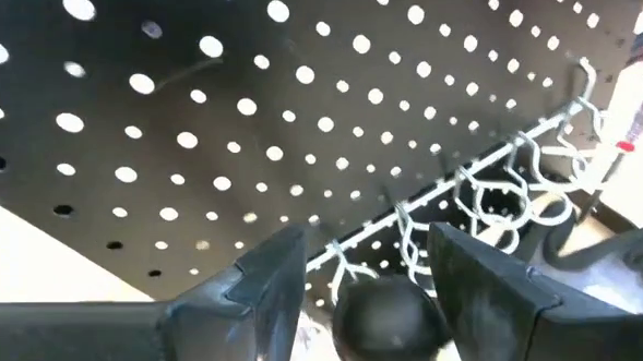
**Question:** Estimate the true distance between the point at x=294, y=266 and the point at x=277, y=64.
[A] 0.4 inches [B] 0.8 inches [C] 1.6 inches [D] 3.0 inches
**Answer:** [D]

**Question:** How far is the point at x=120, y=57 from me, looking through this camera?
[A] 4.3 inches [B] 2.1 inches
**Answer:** [A]

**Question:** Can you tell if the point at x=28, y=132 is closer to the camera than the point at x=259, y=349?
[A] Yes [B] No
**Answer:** [B]

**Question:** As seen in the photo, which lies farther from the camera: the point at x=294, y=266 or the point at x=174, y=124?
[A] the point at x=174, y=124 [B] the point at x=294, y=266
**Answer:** [A]

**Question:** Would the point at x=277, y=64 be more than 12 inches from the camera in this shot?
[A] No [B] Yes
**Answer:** [A]

